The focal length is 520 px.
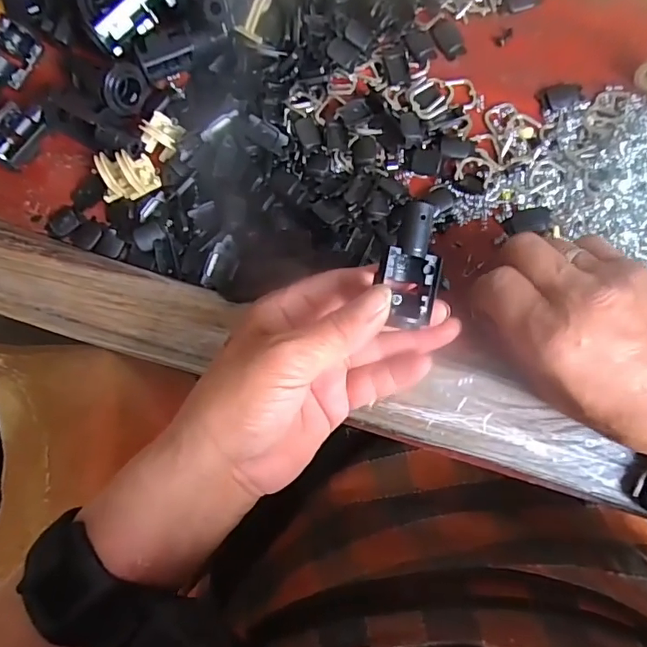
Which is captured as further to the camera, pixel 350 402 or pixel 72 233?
pixel 72 233

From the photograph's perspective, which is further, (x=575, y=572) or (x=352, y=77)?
(x=352, y=77)

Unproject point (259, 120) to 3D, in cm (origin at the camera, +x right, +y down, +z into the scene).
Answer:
(-3.4, -10.8, 27.8)

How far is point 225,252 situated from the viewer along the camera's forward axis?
278mm

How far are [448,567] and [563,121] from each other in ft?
0.805

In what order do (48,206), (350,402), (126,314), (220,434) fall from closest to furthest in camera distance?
(220,434) → (350,402) → (126,314) → (48,206)

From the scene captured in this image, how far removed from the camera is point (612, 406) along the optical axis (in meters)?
0.209

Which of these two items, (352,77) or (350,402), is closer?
(350,402)

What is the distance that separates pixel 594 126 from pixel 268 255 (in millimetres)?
191

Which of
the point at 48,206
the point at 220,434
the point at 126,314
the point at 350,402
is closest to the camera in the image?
the point at 220,434

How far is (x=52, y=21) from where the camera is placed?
302mm

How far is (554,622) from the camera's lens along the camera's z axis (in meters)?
0.230

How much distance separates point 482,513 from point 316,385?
0.444ft

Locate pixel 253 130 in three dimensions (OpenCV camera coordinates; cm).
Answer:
(-3.8, -10.3, 27.8)

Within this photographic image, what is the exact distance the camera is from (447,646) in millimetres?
171

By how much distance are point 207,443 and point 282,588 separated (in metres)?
0.129

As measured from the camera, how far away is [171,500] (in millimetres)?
198

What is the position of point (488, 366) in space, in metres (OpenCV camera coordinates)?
(0.085, 0.022, 0.267)

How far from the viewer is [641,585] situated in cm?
26.5

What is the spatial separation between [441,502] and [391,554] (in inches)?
1.98

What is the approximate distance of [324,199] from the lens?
0.922ft

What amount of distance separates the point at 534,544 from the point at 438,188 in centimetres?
19.5

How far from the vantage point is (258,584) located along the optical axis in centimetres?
28.3
